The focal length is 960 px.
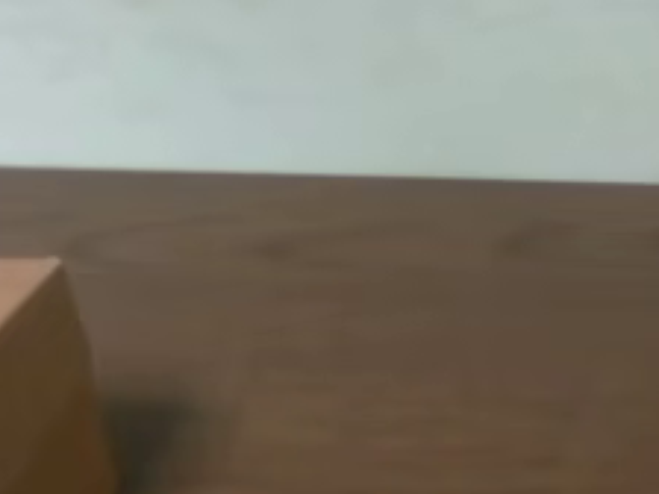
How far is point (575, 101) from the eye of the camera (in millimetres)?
586

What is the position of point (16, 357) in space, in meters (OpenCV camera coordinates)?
(-0.088, 0.033, 0.300)

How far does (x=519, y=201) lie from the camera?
0.586m

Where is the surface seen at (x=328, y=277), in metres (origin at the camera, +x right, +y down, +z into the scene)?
(0.001, 0.017, 0.516)

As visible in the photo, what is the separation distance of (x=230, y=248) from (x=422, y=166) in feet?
0.470

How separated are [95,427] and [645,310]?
26.5cm

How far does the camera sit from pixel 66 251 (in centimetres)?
56.2

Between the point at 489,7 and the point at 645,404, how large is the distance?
0.911ft

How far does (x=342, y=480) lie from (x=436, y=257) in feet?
0.614

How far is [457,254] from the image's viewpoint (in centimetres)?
53.1

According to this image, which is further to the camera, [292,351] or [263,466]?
[292,351]

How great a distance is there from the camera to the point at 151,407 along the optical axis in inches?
16.75

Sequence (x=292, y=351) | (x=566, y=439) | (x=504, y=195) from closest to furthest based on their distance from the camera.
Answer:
(x=566, y=439), (x=292, y=351), (x=504, y=195)

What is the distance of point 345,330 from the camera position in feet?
1.540

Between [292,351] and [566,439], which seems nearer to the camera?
[566,439]

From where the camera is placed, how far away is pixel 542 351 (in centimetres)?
44.0

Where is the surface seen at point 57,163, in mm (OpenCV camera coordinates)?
(-169, -52, 672)

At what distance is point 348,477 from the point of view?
1.223 feet

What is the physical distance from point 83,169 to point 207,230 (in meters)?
0.130

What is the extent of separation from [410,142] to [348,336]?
19.5cm

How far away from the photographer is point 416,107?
0.608 meters

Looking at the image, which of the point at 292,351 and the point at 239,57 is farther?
the point at 239,57

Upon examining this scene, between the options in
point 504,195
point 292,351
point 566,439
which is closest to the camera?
point 566,439
